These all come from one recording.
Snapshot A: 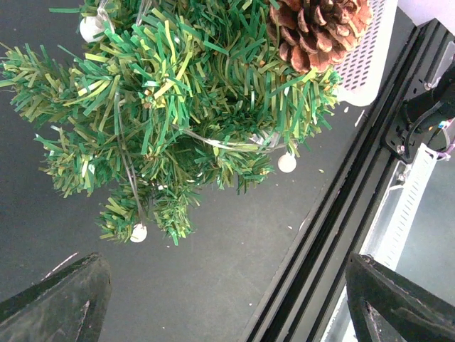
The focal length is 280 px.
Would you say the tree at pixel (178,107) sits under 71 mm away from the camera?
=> No.
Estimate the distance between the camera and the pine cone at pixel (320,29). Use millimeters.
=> Around 106 mm.
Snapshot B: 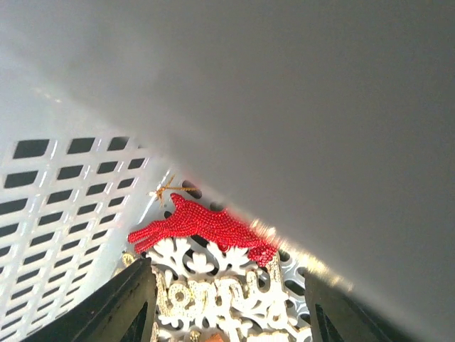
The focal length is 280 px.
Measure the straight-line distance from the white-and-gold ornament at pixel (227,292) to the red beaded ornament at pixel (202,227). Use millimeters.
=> Around 31 mm.
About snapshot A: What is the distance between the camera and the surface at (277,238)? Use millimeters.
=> Around 384 mm.
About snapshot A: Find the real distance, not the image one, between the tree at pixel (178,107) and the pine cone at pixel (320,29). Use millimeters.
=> Around 64 mm.
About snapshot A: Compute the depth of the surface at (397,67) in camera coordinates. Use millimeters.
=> Around 569 mm.
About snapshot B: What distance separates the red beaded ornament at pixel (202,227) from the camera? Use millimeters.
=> Around 121 mm.
